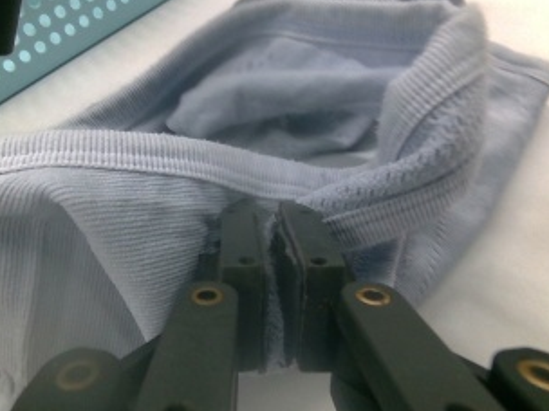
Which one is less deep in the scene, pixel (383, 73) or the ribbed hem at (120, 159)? The ribbed hem at (120, 159) is nearer.
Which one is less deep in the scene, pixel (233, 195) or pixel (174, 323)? Pixel (174, 323) is nearer.
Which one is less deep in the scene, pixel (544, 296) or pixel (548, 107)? Pixel (544, 296) is nearer.
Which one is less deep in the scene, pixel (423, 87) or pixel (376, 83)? Pixel (423, 87) is nearer.
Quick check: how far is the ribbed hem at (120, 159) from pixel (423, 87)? It comes to 3.1 inches.
